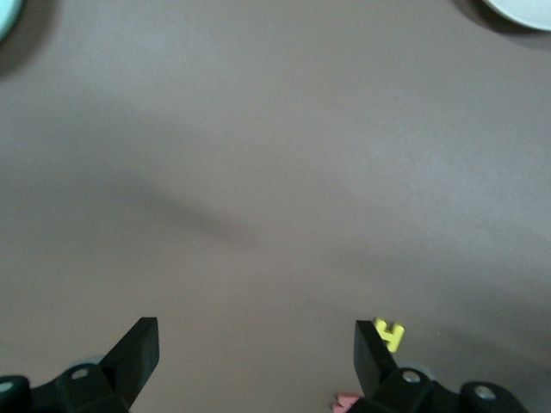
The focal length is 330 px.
> depth of pixel (83,384)
(Unit: m)
roughly 0.099 metres
> How far is it from pixel (232,34) over to pixel (83,384)? (Unit: m)
roughly 0.304 metres
> depth of pixel (390,52)
(Unit: m)
roughly 0.312 metres
> Guess how far pixel (120,182) is from the lens. (Unit: m)
roughly 0.339 metres
